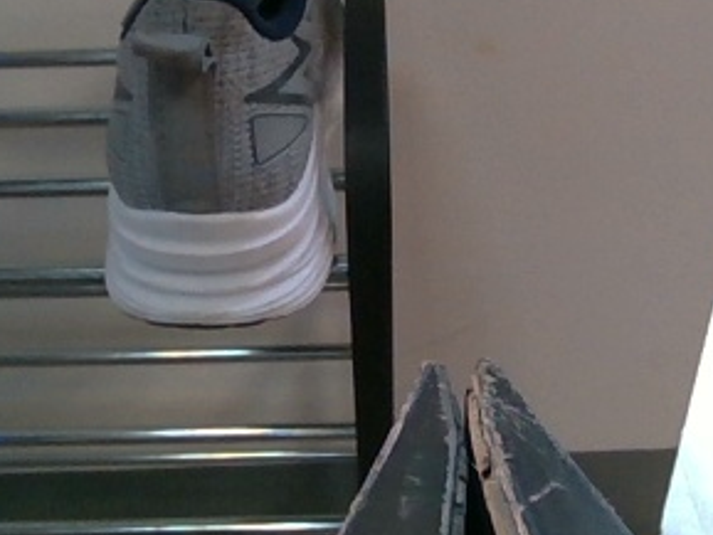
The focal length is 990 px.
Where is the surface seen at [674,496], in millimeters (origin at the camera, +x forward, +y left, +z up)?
(930, -297, -212)

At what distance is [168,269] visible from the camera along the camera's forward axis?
319 millimetres

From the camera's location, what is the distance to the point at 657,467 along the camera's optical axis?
79.6 centimetres

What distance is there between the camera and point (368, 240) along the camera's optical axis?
0.373 meters

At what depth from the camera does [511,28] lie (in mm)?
532

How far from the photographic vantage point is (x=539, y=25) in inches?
20.93

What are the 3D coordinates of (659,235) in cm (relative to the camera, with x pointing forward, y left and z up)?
(62.9, -19.6, 2.1)

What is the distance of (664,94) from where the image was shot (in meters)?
0.563

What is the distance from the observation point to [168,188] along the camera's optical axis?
30.5cm

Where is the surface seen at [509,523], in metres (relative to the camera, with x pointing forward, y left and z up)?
(0.077, -0.012, -0.020)

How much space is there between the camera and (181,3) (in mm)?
281

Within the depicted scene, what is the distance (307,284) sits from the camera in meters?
0.337
